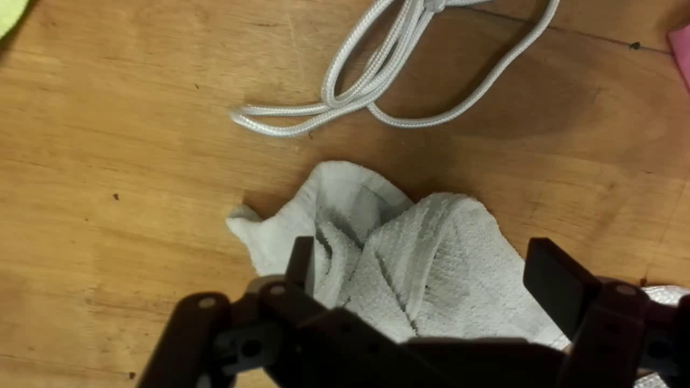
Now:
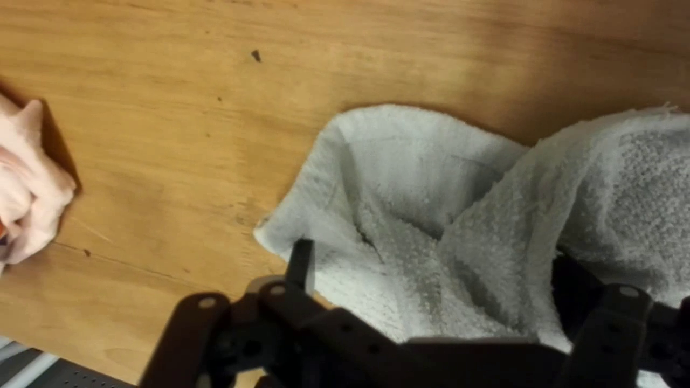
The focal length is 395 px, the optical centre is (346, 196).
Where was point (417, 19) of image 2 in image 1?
[208, 185]
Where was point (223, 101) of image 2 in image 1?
[89, 221]
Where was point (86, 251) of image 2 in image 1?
out of view
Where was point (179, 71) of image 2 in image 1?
[59, 202]
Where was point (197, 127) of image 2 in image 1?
[65, 237]
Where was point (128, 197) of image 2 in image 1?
out of view
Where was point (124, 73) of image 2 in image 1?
[14, 200]
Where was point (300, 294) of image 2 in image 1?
on the gripper
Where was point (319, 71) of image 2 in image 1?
[155, 207]
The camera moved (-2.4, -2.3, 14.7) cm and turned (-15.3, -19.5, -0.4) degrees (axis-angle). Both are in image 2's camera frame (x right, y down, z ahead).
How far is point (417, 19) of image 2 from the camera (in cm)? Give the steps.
Match in image 1: (208, 185)
Lens distortion: small
With the camera's turn undone = (208, 185) rotated by (15.3, 19.5, 0.4) degrees = (346, 78)
Shift in x = 346 - 417 = -71 px
Pixels from centre = 346 - 346 = 0 px
Depth = (focal length * move right - pixels from centre * move ahead) / shift = (395 * (-2.4) - 0 * 14.7) / (-71) = (-948 - 0) / (-71) = -948 / (-71) = 13.4 cm
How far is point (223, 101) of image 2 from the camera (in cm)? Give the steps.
Match in image 1: (89, 221)
Lens distortion: small
With the camera's turn undone = (89, 221) rotated by (15.3, 19.5, 0.4) degrees = (249, 116)
Shift in x = 249 - 223 = 26 px
Pixels from centre = 249 - 346 = -97 px
Depth = (focal length * move right - pixels from centre * move ahead) / shift = (395 * (-2.4) - (-97) * 14.7) / 26 = (-948 - (-1425.9)) / 26 = 477.9 / 26 = 18.4 cm
